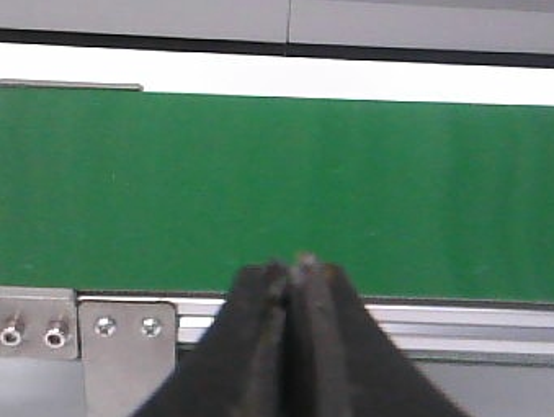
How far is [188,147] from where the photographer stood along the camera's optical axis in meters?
0.363

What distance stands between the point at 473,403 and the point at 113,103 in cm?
21.5

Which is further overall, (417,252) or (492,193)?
(492,193)

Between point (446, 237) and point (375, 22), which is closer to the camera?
point (446, 237)

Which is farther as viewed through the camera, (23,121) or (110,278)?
(23,121)

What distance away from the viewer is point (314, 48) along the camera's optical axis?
614mm

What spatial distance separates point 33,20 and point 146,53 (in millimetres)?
89

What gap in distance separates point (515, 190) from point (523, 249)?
0.042m

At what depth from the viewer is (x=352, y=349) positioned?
93 mm

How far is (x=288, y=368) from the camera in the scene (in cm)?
11.2

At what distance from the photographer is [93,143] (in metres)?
0.362

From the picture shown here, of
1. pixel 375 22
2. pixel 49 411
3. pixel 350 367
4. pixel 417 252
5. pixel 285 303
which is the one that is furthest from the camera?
pixel 375 22

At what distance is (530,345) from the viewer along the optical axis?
29.2 cm

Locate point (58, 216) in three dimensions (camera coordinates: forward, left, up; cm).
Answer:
(31.6, 8.5, -0.3)

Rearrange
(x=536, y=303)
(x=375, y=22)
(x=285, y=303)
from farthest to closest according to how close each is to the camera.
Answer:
(x=375, y=22)
(x=536, y=303)
(x=285, y=303)

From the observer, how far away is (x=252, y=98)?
0.402 metres

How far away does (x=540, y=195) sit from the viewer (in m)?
0.342

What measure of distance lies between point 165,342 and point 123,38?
379mm

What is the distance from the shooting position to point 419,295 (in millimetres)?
288

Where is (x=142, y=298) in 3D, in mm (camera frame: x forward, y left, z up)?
(282, 46, -31)

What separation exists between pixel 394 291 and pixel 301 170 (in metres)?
0.083

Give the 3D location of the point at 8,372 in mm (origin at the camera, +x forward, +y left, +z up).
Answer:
(342, 111, -67)
